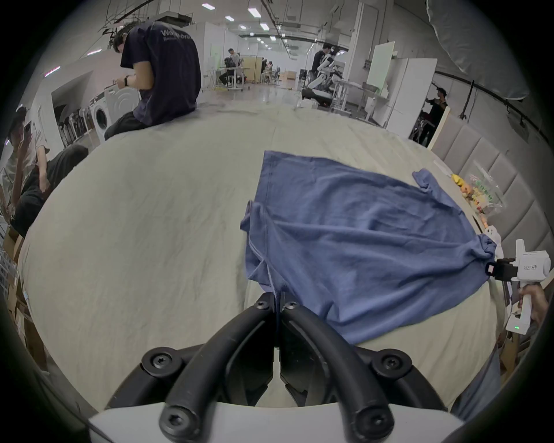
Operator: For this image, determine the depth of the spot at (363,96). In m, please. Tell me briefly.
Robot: The distance from the camera to the spot at (363,96) is 3.192 m.
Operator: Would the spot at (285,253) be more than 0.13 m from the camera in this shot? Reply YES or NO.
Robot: YES
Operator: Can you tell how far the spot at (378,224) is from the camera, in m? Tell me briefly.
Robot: Relative to the camera, the spot at (378,224) sits at a depth of 0.228 m.
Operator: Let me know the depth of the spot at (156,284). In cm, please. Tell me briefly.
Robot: The distance between the lens and the spot at (156,284) is 14.3 cm.
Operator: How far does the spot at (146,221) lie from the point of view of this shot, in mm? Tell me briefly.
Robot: Seen from the camera, the spot at (146,221) lies at a depth of 192 mm.
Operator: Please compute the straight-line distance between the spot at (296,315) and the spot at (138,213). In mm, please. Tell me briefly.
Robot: Between the spot at (296,315) and the spot at (138,213), the distance is 268 mm.
